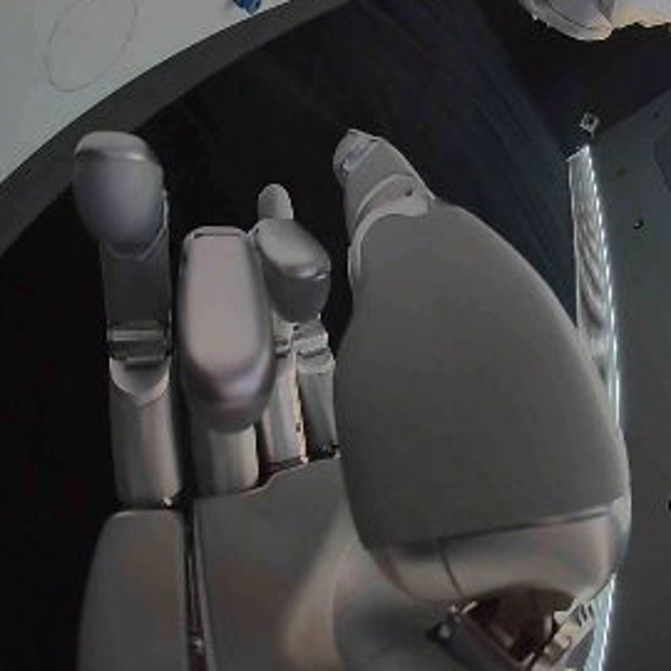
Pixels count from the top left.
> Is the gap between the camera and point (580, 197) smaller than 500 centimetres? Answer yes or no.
yes
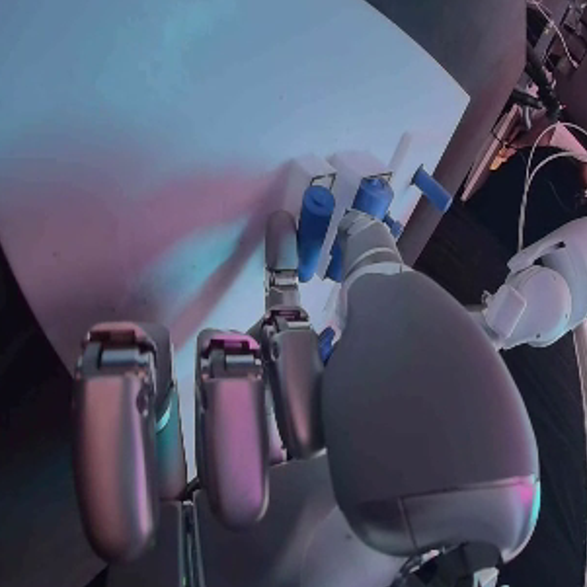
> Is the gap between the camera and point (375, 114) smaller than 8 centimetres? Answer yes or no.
no
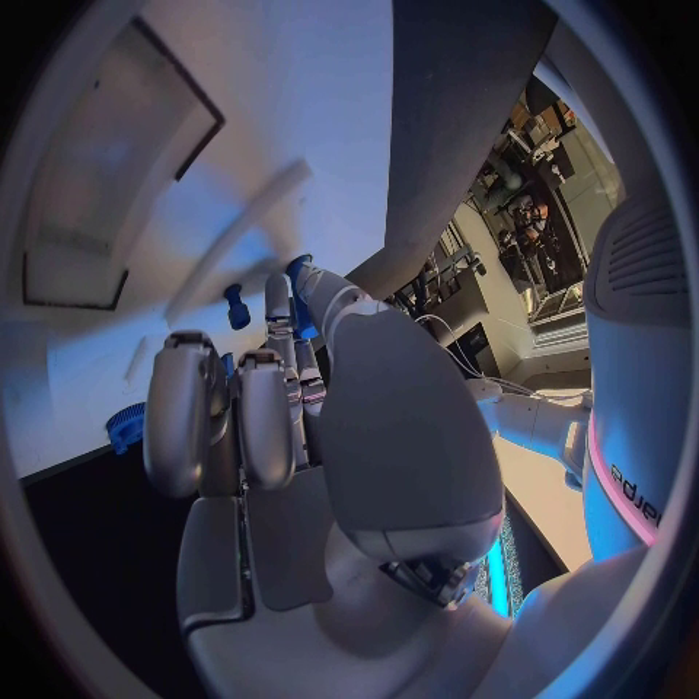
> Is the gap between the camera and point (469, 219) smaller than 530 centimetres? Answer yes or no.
yes
